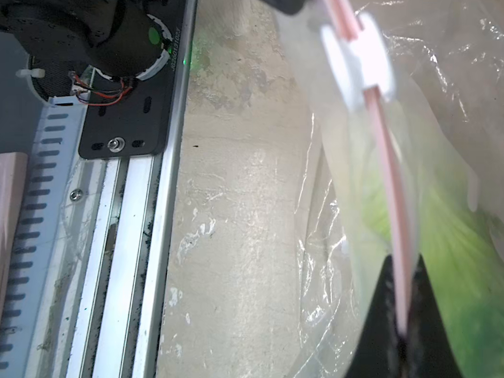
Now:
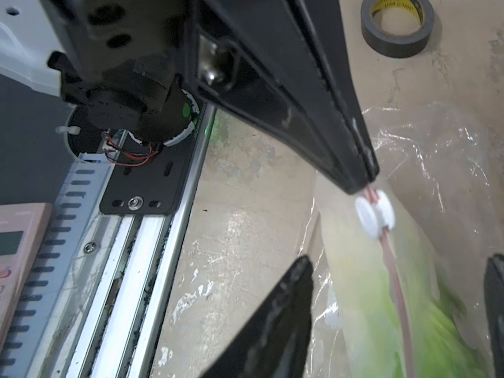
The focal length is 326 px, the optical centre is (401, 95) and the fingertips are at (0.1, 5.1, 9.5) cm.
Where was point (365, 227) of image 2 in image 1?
[340, 86]
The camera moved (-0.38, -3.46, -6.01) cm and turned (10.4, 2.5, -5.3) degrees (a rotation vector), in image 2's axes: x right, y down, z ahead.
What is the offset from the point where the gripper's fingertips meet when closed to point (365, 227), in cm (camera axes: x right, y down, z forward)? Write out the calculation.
Match in image 1: (340, 86)
Lens distortion: small, but non-square pixels can throw off triangulation
Depth ≈ 12.0 cm
Right of the camera ≈ -1.3 cm
Down from the camera ≈ 4.5 cm
Offset = (right, down, depth) - fingertips = (-1.3, 4.5, 12.0) - (0.1, 5.1, 9.5) = (-1.4, -0.6, 2.5) cm
Between the fingers? no
